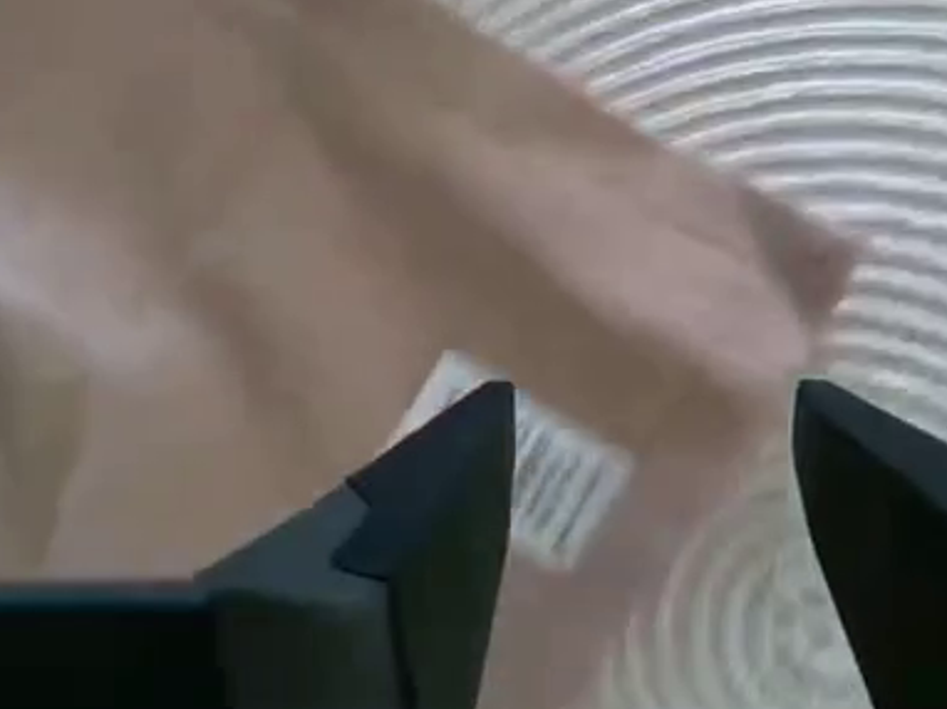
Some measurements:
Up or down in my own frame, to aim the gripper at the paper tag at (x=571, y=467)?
down
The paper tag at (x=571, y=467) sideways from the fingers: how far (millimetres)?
14 to the left
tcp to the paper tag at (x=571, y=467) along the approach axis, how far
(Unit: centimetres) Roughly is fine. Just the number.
3
